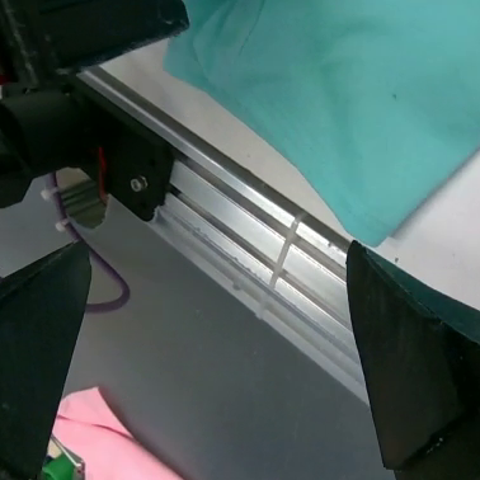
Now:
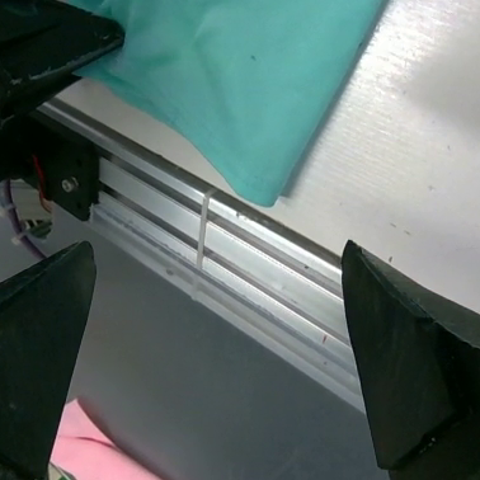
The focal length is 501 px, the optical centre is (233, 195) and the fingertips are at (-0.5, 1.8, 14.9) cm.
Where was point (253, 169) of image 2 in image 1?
[369, 208]
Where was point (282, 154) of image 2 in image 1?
[404, 197]
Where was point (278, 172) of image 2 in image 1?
[396, 214]
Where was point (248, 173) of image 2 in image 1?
[363, 211]
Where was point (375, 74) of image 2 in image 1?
out of view
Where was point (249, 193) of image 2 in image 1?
[358, 231]
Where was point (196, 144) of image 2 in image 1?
[302, 170]
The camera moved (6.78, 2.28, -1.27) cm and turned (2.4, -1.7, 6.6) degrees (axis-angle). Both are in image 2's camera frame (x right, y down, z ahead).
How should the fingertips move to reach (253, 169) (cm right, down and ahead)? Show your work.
In image 1: (369, 208)
Lens distortion: small
With the camera's turn undone = (369, 208) rotated by (-2.4, 1.7, -6.6) degrees = (387, 212)
Shift in x = 387 - 253 = 134 px
Pixels from centre = 387 - 233 = 154 px
Depth = (focal length × move right - pixels from centre × move ahead) / shift = (501 × 6.78 - 154 × (-1.27)) / 134 = (3396.78 - (-195.58)) / 134 = 3592.36 / 134 = 26.8 cm
Right of the camera = (x - centre x) × depth / focal length = (253 - 233) × 26.8 / 501 = 1.1 cm
Down from the camera = (y - centre y) × depth / focal length = (169 - 195) × 26.8 / 501 = -1.4 cm
Offset = (right, down, depth) - fingertips = (1.1, -1.4, 26.8) - (-0.5, 1.8, 14.9) = (1.6, -3.2, 11.9) cm
Between the fingers? no
